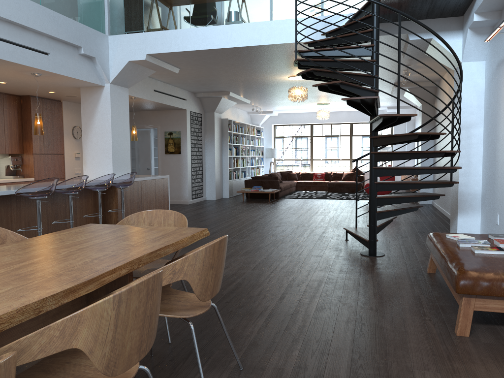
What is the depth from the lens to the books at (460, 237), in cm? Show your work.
Opposite edges: (446, 237), (473, 236)
Real span parallel to the image plane ≈ 25.8 cm
Apparent span = √((473 - 446)² + (237 - 236)²) = 27 px
Focal length ≈ 440 px
Distance = focal length × real span / apparent span = 440 × 25.8 / 27 = 420.4 cm
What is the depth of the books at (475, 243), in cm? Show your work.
Opposite edges: (457, 243), (489, 243)
Real span parallel to the image plane ≈ 28.9 cm
Apparent span = 489 - 457 = 32 px
Distance = focal length × real span / apparent span = 440 × 28.9 / 32 = 397.4 cm
